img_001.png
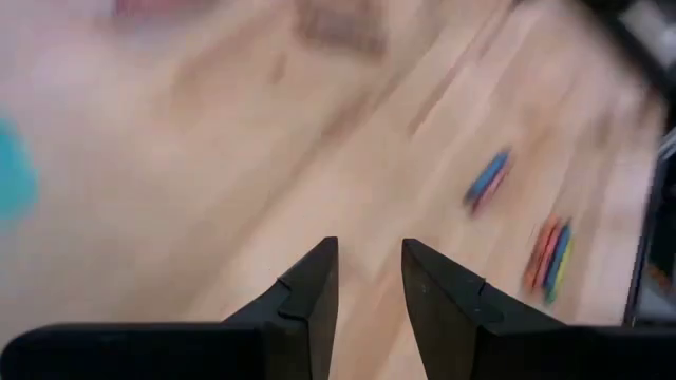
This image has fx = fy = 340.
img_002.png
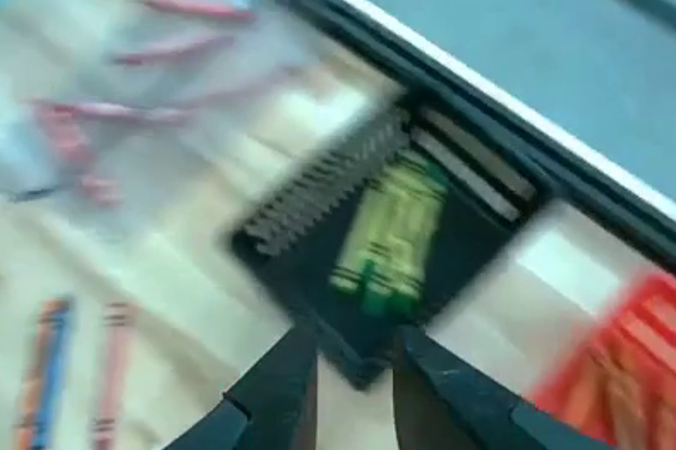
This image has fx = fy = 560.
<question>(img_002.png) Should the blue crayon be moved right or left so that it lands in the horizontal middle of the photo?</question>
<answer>right</answer>
